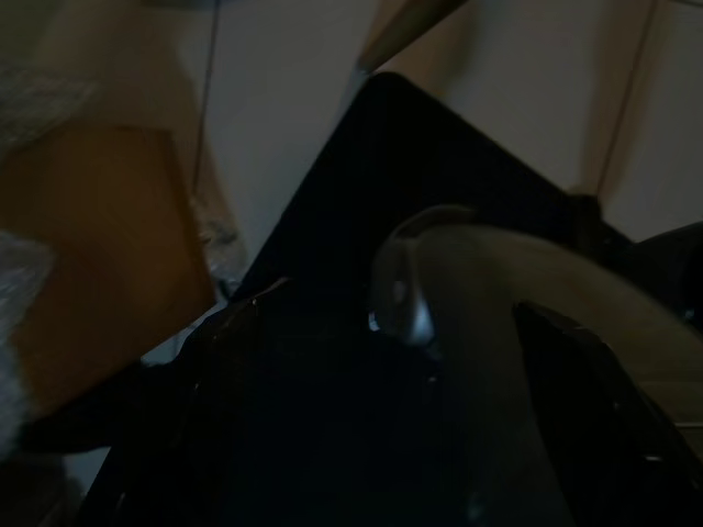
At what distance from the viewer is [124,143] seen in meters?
0.46

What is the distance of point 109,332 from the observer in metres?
0.43

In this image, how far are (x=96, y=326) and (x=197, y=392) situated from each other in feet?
1.32

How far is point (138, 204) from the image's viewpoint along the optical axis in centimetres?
47.1

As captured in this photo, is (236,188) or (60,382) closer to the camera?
(60,382)

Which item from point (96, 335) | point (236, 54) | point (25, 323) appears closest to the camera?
point (25, 323)

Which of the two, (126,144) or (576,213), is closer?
(126,144)

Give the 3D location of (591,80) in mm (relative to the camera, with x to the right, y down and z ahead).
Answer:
(357, -265, 662)

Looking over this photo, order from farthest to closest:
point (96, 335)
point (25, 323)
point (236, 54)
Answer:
point (236, 54) > point (96, 335) > point (25, 323)

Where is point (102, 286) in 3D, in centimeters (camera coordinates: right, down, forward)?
(-23.4, 2.4, 42.5)

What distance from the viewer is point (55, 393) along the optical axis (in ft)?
1.22

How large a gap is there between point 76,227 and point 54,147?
7.0 cm

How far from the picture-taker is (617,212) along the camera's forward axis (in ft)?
2.25

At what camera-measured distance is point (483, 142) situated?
0.65 m

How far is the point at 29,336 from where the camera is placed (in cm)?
35.1

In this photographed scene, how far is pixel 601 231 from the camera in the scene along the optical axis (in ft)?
2.19

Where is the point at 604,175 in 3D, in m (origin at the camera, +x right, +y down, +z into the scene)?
(0.386, -0.129, 0.678)

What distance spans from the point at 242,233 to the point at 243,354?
550 mm

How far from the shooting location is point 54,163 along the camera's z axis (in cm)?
38.4

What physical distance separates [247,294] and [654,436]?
0.62 m

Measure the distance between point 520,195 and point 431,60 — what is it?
9.14 inches

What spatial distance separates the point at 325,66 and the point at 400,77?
0.337 feet

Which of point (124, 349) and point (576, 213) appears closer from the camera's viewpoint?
point (124, 349)
